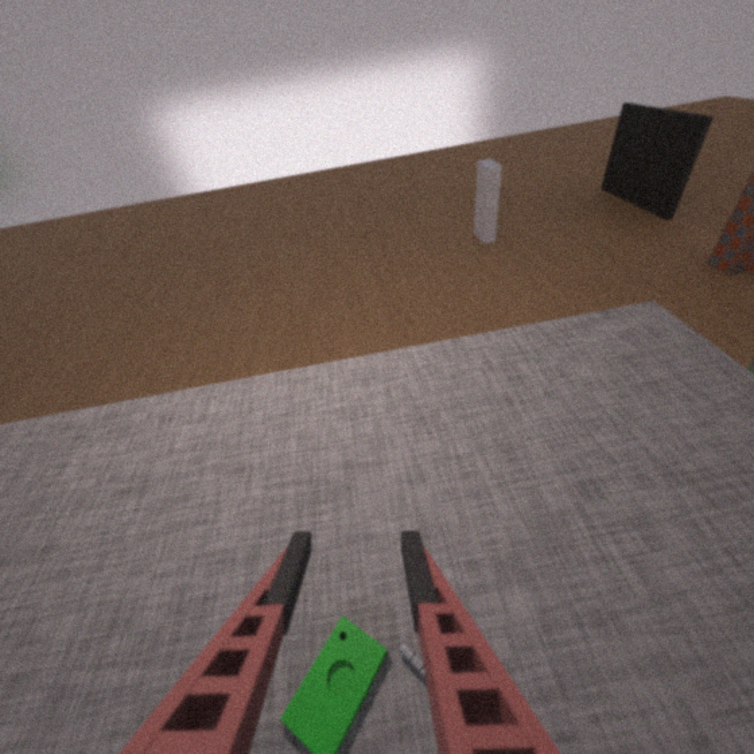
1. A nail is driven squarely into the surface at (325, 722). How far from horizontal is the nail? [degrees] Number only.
90
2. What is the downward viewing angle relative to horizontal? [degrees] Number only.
42
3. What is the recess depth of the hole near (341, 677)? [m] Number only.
0.004
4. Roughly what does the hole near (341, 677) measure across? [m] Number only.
0.018
